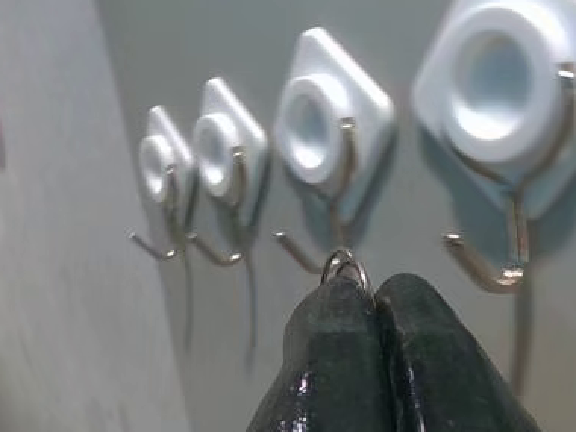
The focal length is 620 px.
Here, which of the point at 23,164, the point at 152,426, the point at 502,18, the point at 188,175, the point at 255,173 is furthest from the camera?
the point at 23,164

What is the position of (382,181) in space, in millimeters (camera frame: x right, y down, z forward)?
(24, -9, 156)

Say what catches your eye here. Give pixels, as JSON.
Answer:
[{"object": "key ring", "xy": [346, 270]}]

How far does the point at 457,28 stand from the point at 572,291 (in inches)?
2.17

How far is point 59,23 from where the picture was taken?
0.365m

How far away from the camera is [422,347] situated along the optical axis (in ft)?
0.236

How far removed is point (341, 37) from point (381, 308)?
9.1cm

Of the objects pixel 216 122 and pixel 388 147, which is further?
pixel 216 122

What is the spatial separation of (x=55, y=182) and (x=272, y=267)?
30.9 cm

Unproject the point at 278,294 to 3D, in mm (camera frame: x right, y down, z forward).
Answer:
(-3, 28, 215)

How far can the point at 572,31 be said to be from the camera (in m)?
0.103

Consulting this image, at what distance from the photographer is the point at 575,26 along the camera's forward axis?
103mm

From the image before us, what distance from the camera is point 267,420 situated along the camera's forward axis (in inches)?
2.53

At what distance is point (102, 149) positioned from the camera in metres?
0.356

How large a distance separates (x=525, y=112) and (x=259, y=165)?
0.351 feet

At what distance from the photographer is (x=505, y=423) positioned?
0.061 meters

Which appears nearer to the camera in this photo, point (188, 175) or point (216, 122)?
point (216, 122)

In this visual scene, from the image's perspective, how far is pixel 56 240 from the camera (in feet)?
1.709
